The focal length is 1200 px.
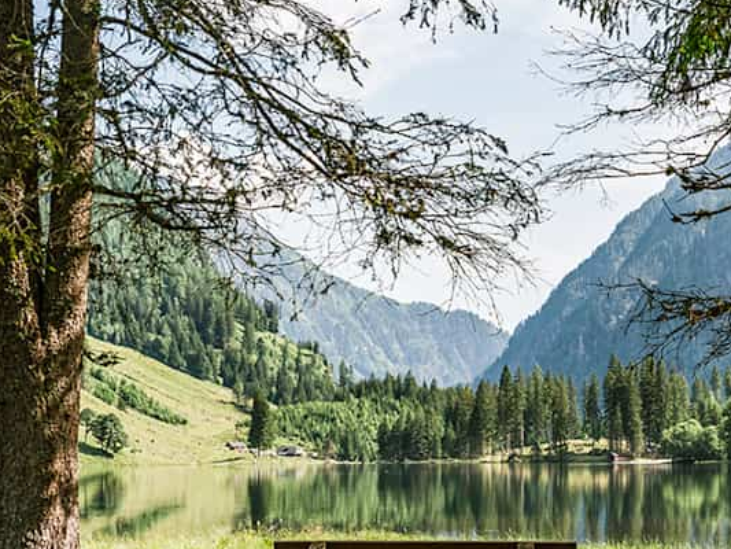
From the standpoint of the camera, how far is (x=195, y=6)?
7381 mm

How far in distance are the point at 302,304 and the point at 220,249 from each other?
32.0 inches

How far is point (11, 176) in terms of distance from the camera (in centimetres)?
648

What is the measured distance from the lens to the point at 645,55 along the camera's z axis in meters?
6.62

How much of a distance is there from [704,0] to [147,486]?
3127 inches

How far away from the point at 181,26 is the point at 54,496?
2995 mm

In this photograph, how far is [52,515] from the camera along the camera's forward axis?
7.99 m

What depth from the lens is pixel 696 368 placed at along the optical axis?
248 inches

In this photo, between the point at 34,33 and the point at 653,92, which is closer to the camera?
the point at 653,92

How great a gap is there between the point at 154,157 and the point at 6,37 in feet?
3.48

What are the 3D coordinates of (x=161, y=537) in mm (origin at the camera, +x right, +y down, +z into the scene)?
(-4325, 5769, 28263)

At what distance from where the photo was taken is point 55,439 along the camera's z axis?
798cm

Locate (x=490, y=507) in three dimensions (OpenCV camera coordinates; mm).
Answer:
(5504, 9970, 52218)

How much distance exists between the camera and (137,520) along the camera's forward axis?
146 feet

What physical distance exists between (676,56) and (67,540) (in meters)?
4.86

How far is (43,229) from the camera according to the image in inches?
272

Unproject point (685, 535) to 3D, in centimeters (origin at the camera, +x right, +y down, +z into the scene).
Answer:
(936, 766, 3458)

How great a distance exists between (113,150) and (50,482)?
211 cm

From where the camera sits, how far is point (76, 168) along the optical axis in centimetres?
703
